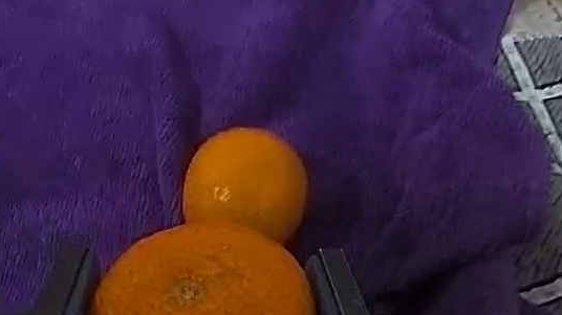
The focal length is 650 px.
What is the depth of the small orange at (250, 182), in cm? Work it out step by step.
True size ≈ 2.9 cm
Endpoints: (187, 168), (307, 195)
Apparent size = √((307 − 187)² + (195 − 168)²) = 123 px
Distance = focal length × true size ÷ apparent size = 650 × 2.9 ÷ 123 = 15.3 cm
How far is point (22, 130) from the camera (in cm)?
19.9
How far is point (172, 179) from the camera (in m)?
0.178
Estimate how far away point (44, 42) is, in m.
0.229
